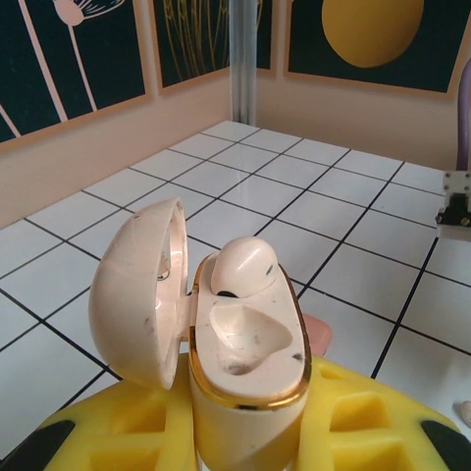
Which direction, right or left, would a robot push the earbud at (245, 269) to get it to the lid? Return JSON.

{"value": "left"}

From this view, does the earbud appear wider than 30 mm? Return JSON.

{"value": false}

